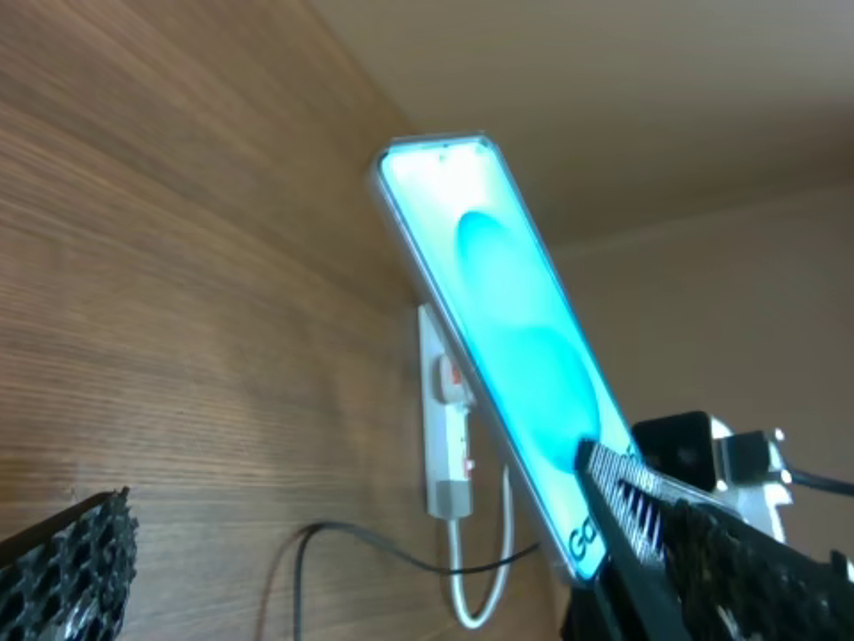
* **EE-frame delta to the phone:** 1 centimeter to the right / 3 centimeters up / 12 centimeters forward
